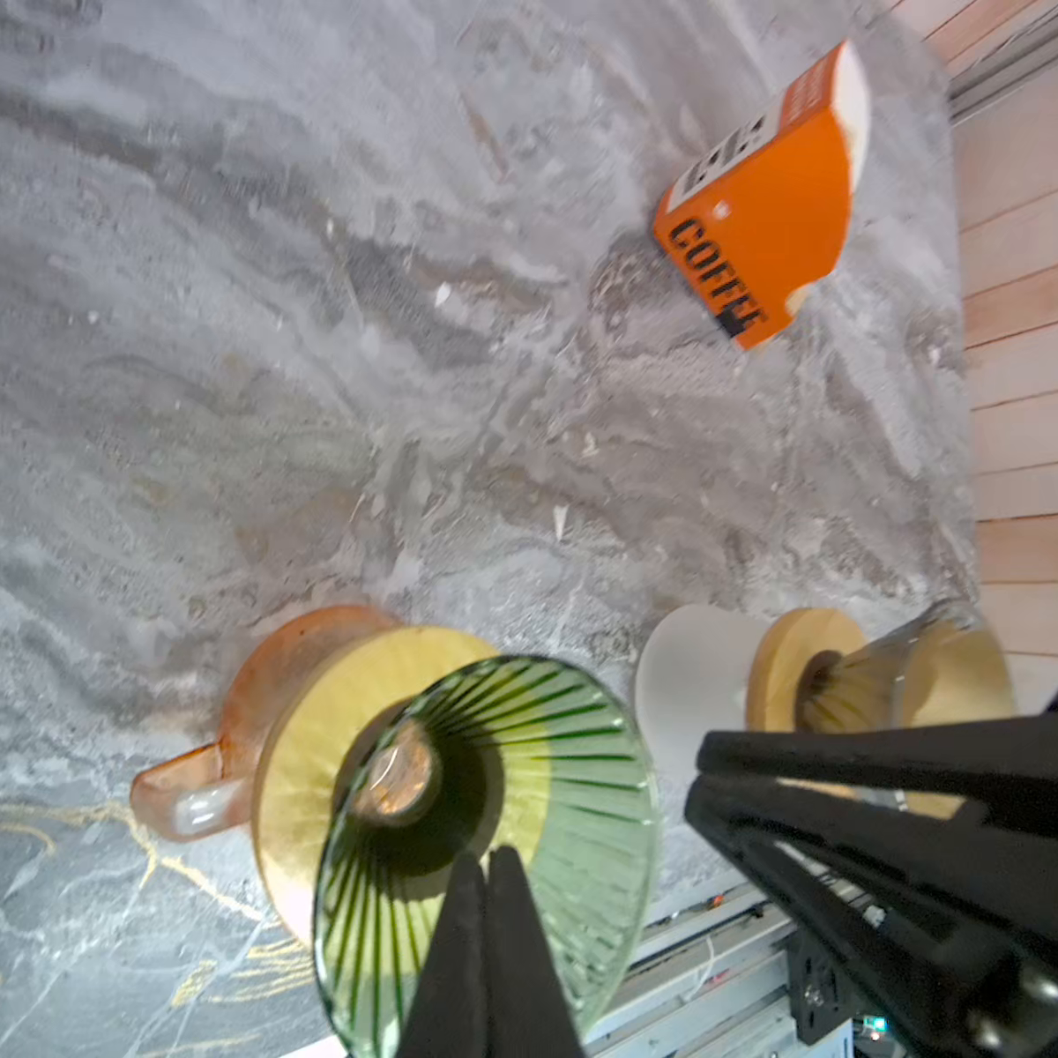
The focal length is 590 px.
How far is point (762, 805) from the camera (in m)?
0.144
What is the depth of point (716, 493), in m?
0.417
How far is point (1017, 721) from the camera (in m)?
0.137
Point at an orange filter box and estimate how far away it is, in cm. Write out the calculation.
Pixel: (752, 218)
Endpoints: (739, 127), (840, 251)
Apparent span = √((840 - 739)² + (251 - 127)²) = 160 px
Real span ≈ 9.1 cm
Depth = focal length × real span / apparent span = 590 × 9.1 / 160 = 33.6 cm
